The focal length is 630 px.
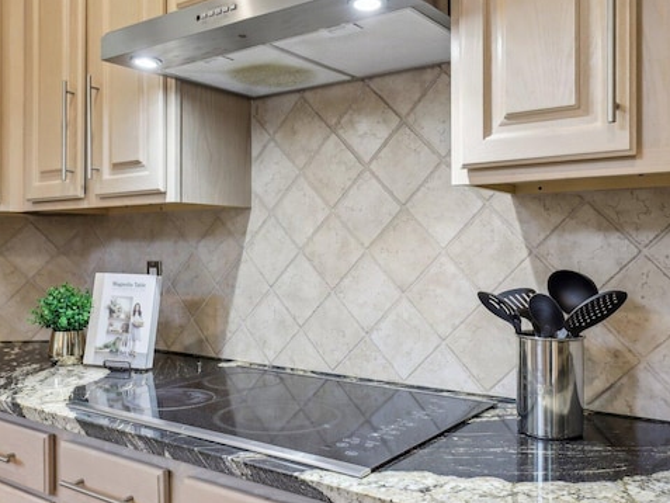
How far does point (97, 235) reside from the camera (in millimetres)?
2345

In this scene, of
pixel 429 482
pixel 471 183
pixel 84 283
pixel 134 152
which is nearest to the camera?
pixel 429 482

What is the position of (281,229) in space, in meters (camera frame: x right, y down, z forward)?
(-0.16, -0.06, 1.88)

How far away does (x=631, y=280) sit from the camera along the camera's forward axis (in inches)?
53.1

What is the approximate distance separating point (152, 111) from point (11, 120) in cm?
64

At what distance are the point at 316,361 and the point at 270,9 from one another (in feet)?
3.21

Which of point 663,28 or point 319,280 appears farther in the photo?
point 319,280

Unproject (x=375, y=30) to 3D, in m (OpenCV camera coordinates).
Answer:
(0.09, -0.47, 1.33)

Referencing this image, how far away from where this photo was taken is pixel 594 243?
1388 mm

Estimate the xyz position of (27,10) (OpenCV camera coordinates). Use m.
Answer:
(-0.99, -0.77, 1.99)

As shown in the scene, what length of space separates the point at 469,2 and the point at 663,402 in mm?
891

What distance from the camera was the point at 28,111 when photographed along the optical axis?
6.53 ft

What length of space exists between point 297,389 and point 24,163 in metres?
1.17

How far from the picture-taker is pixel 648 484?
99 cm

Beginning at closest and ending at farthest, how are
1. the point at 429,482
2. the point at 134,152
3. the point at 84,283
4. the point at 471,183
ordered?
1. the point at 429,482
2. the point at 471,183
3. the point at 134,152
4. the point at 84,283

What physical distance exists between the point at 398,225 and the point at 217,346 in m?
0.76

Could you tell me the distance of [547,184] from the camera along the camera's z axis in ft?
4.39

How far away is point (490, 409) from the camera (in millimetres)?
1424

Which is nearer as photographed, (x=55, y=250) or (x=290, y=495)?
(x=290, y=495)

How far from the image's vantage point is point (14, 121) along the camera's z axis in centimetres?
200

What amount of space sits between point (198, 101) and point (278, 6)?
0.60 metres

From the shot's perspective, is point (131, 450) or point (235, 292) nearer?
point (131, 450)

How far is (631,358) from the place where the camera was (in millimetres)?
1352
